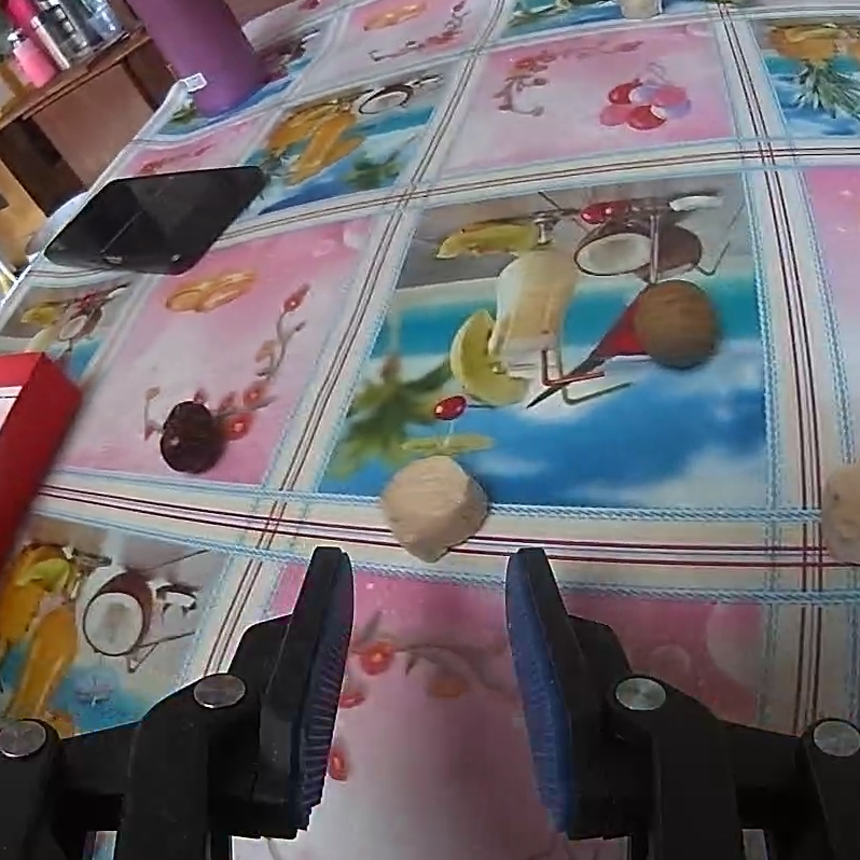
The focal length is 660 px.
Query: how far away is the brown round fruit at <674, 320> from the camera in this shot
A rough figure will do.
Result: 155 millimetres
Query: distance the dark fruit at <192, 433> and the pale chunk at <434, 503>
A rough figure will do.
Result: 98 millimetres
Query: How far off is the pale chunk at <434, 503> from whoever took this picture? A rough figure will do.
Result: 155 millimetres
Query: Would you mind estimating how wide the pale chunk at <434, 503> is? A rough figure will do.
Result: 24 millimetres
